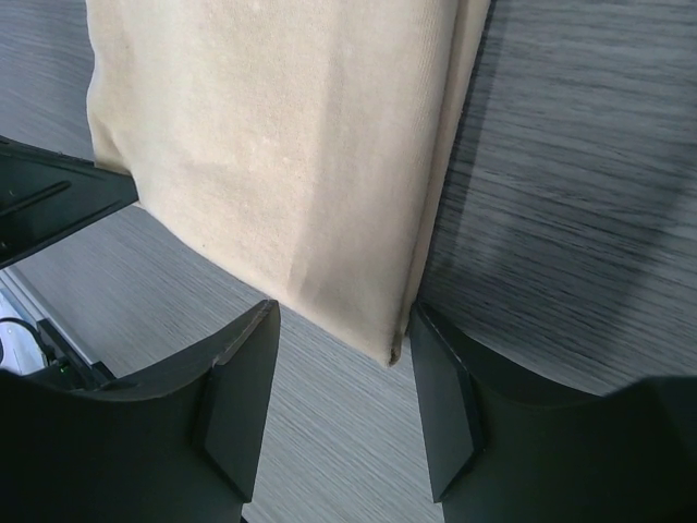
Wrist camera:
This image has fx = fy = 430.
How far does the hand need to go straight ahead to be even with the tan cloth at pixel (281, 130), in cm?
5.5 centimeters
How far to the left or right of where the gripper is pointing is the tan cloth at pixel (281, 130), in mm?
23 millimeters to the left
